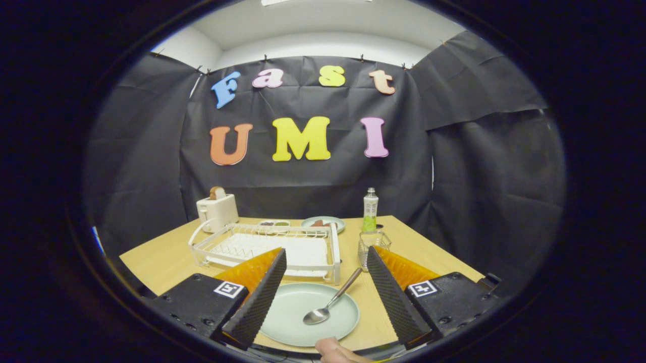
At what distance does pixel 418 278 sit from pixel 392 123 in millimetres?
1080

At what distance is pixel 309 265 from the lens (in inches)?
12.34

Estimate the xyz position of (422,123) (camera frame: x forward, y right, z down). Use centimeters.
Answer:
(95.7, 69.0, -51.7)

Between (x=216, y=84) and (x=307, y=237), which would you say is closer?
(x=307, y=237)

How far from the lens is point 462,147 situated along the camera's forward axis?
2.230 feet

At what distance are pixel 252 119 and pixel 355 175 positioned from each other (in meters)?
0.771

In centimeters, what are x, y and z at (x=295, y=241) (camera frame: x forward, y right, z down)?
(54.4, -11.5, 23.2)

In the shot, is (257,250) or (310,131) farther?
(310,131)

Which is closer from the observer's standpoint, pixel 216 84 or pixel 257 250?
pixel 257 250

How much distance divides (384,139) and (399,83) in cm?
61.8

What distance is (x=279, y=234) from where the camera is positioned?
0.607 m

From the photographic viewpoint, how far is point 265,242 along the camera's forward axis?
52.3 centimetres

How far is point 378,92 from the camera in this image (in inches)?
36.94

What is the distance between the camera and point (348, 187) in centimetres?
96.2

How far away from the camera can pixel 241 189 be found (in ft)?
2.942

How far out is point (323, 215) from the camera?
3.152 ft

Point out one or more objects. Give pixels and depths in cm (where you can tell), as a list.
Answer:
- white toaster (217,210): 56.2 cm
- small dish (274,223)
- green-labelled bottle (370,209): 62.7 cm
- wooden table (166,257)

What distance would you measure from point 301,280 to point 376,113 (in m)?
1.093
